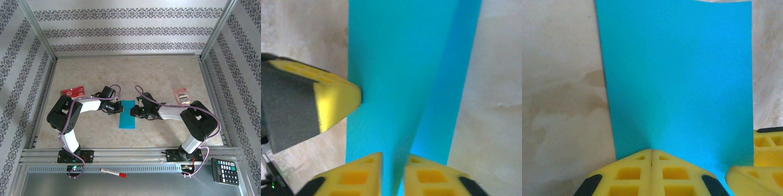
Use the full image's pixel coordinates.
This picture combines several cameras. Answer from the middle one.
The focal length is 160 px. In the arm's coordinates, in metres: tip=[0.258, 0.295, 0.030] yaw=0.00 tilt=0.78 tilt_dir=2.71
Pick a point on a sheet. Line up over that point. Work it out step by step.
Sheet: at (399, 90)
Spot straight below the gripper: (410, 149)
Offset right in the image: about -0.009 m
Offset up in the image: about 0.039 m
Image right, in the arm's axes = (cos(yaw), sin(yaw)) = (cos(0.00), sin(0.00)) = (1.000, 0.000)
Image up, in the arm's axes = (-sin(yaw), cos(yaw)) = (0.000, 1.000)
Move = offset right * image right + offset up * image up = -0.009 * (1.000, 0.000) + 0.039 * (0.000, 1.000) = (-0.009, 0.039) m
Target = tip + move = (0.258, 0.295) + (-0.009, 0.039) = (0.249, 0.334) m
Distance to move = sqrt((-0.009)^2 + 0.039^2) = 0.040 m
Already lined up (within 0.02 m)? 0.040 >= 0.02, so no
